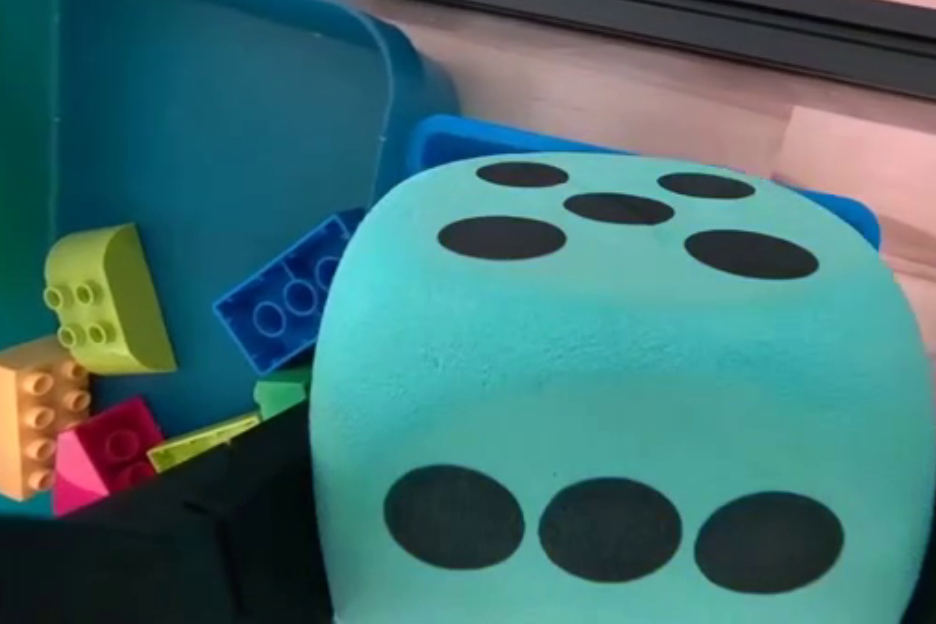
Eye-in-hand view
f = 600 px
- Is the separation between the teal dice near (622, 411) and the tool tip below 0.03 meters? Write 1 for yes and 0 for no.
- 0
